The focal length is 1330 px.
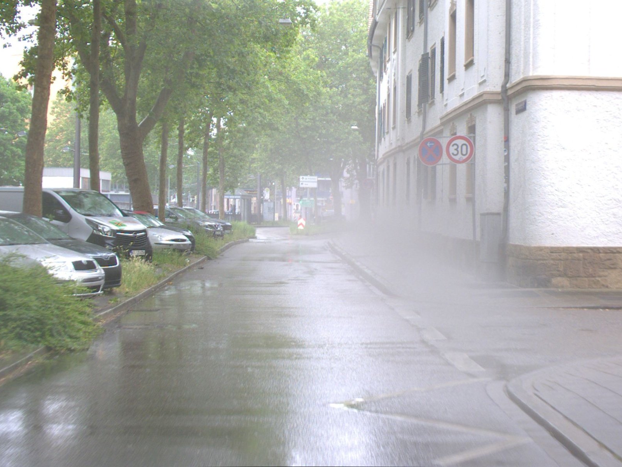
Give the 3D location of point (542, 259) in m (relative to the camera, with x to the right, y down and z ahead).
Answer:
(4.20, 0.47, 24.13)

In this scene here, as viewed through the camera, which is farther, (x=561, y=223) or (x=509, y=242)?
(x=509, y=242)

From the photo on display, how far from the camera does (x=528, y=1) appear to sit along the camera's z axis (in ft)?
84.2

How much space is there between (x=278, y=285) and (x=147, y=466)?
19552 mm

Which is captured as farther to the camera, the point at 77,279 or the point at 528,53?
the point at 528,53

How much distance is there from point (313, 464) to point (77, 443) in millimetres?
1674

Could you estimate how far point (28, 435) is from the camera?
8998 mm

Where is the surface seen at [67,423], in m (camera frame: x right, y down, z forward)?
(-1.69, 1.31, 9.25)

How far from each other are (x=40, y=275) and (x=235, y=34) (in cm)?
2821

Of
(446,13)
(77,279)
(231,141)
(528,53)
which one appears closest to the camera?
(77,279)

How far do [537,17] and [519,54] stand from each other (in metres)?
1.49

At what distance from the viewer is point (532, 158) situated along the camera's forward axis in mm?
25115

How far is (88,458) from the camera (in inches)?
318

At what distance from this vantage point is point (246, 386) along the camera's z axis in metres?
11.4

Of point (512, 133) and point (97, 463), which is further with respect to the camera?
point (512, 133)

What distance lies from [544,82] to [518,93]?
2726 mm

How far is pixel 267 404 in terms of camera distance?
10435 millimetres

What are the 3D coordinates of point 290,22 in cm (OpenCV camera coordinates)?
(-81, -844, 5363)

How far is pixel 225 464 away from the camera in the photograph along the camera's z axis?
7993mm

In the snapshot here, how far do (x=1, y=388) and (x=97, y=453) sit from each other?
10.5ft

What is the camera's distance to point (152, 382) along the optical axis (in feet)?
38.9

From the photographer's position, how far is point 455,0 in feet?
125

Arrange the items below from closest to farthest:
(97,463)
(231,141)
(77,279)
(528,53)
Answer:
(97,463) → (77,279) → (528,53) → (231,141)
